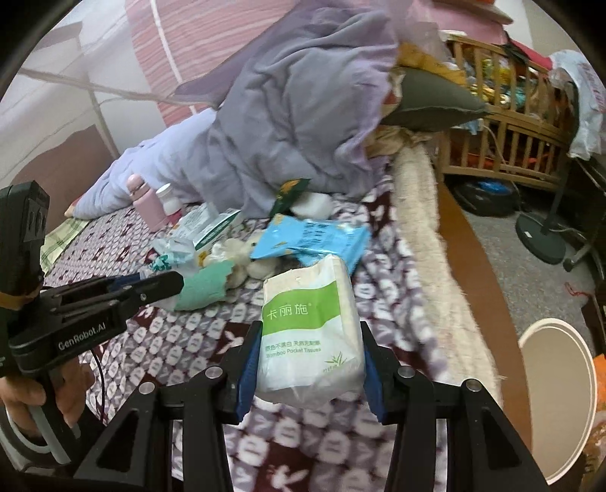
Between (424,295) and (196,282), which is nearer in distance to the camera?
(424,295)

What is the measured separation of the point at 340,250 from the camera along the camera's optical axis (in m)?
0.254

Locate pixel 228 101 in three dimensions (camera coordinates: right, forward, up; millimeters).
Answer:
(-129, 304, 281)

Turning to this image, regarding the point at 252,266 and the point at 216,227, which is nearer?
the point at 252,266

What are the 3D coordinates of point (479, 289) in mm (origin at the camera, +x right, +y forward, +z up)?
(192, 205, -23)

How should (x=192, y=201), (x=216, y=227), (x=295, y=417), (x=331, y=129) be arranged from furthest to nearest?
(x=192, y=201)
(x=216, y=227)
(x=331, y=129)
(x=295, y=417)

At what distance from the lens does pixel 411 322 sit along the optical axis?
170 mm

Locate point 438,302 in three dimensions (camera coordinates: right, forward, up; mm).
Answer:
(119, 183, -31)

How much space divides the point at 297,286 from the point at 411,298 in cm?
11.6

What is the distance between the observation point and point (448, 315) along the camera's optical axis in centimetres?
17.0

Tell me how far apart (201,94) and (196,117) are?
0.179 meters

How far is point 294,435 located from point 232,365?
0.422 feet

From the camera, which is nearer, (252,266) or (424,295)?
(424,295)

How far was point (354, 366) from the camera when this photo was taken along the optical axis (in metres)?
0.087

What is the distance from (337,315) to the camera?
103 millimetres

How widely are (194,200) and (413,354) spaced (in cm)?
60.3

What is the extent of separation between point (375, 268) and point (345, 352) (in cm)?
17.2

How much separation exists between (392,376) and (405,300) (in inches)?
5.32

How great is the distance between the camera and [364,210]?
0.312m

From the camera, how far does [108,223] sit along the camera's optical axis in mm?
724

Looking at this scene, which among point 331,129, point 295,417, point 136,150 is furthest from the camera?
point 136,150

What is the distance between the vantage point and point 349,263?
0.841ft

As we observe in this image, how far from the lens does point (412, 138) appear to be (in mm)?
317
